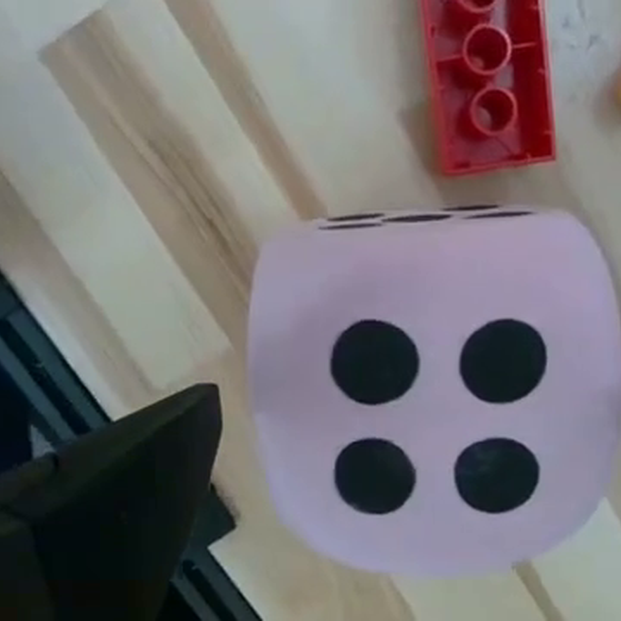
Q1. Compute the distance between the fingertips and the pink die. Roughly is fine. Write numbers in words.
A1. One centimetre.

